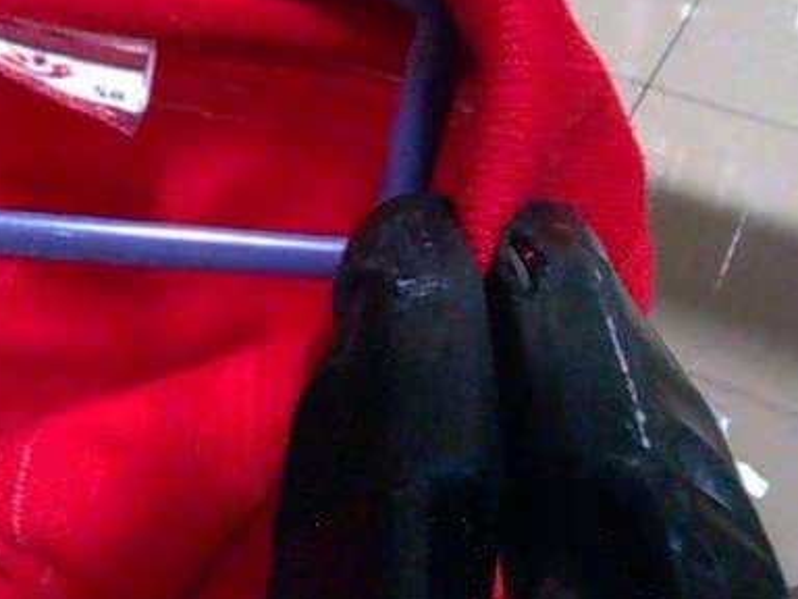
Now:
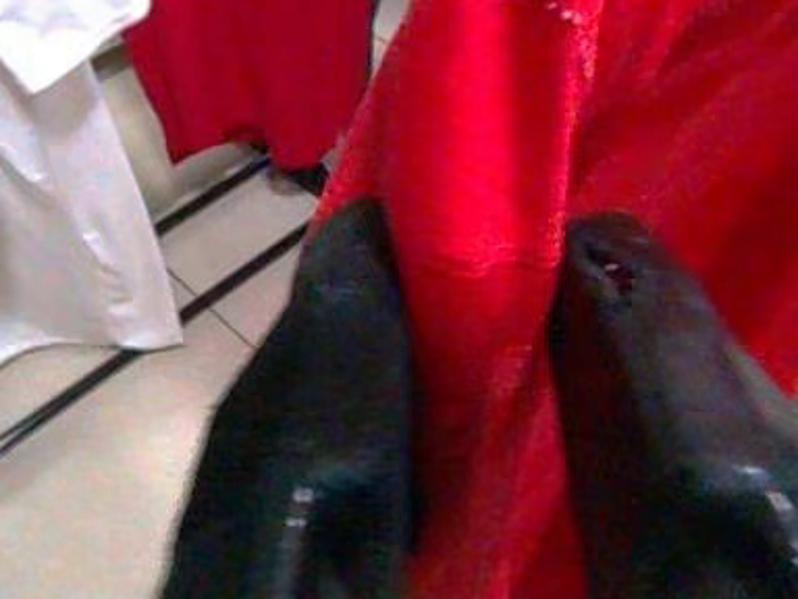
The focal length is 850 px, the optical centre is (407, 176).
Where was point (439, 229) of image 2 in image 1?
moved
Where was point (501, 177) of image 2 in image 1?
moved
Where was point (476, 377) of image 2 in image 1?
moved
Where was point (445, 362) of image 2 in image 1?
moved
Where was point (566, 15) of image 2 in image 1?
moved
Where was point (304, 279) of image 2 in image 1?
on the gripper
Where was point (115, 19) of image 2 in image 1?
out of view
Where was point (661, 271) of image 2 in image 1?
on the gripper
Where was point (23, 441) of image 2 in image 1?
out of view
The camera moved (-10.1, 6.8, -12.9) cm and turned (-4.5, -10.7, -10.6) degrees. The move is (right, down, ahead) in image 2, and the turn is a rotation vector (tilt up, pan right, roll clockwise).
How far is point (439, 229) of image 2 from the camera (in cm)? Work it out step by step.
Match in image 1: it moved, so can't triangulate
Depth ≈ 7.3 cm
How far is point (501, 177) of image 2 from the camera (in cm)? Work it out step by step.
Match in image 1: it moved, so can't triangulate
Depth ≈ 7.3 cm
